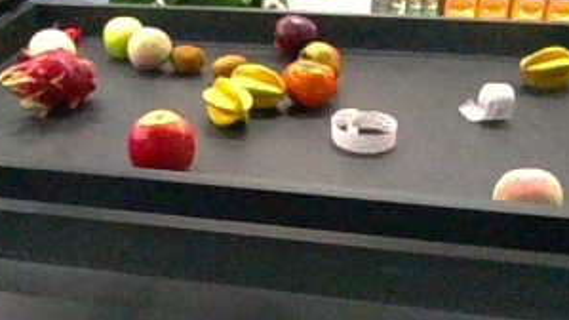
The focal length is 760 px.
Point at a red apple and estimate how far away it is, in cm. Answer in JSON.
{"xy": [162, 141], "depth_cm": 105.1}
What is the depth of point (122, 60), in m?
1.51
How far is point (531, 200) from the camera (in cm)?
93.4
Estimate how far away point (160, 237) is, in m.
0.83
